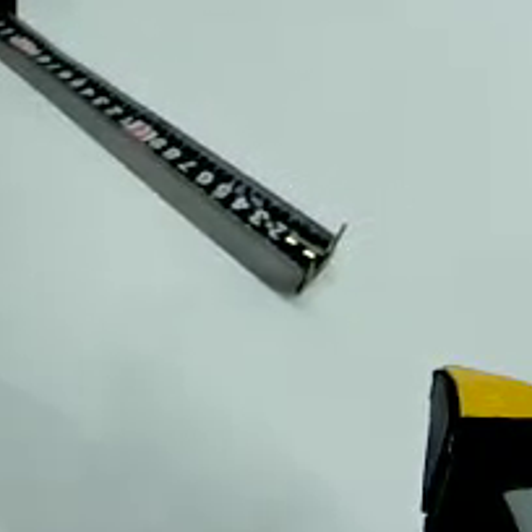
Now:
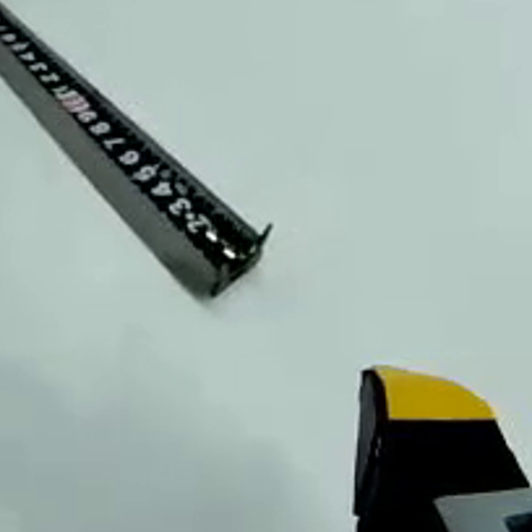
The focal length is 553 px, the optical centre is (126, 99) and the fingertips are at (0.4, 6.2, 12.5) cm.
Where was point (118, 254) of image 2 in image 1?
[199, 264]
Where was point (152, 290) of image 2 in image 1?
[236, 294]
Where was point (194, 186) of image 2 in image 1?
[268, 198]
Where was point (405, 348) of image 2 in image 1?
[469, 350]
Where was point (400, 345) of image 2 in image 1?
[465, 346]
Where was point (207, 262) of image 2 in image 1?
[294, 264]
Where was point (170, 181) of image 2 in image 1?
[246, 195]
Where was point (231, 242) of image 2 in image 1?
[311, 243]
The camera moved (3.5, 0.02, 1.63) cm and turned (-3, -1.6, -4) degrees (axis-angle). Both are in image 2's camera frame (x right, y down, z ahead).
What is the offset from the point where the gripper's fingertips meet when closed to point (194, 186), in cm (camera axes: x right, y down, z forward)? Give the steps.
Match in image 1: (268, 198)
Lens distortion: small
Corrected for the turn = (268, 198) rotated by (3, 1.6, 4) degrees = (277, 179)
Shift in x = 277 - 194 = 83 px
Pixels from centre = 277 - 126 = 151 px
Depth = (focal length * move right - pixels from centre * move ahead) / shift = (553 * 3.5 - 151 * 1.63) / 83 = (1935.5 - 246.13) / 83 = 1689.37 / 83 = 20.4 cm
Right of the camera = (x - centre x) * depth / focal length = (194 - 126) * 20.4 / 553 = 2.5 cm
Down from the camera = (y - centre y) * depth / focal length = (186 - 99) * 20.4 / 553 = 3.2 cm
Offset = (right, down, depth) - fingertips = (2.5, 3.2, 20.4) - (0.4, 6.2, 12.5) = (2.1, -3.0, 7.9) cm
Is that point where the fingertips would close? no
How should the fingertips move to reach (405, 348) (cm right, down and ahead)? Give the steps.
Match in image 1: (469, 350)
Lens distortion: too large to triangulate
Depth by eye ≈ 15.9 cm
Right of the camera ≈ 9.6 cm
Down from the camera ≈ 8.6 cm
Offset = (right, down, depth) - fingertips = (9.6, 8.6, 15.9) - (0.4, 6.2, 12.5) = (9.2, 2.4, 3.4) cm
Is that point where the fingertips would close? no
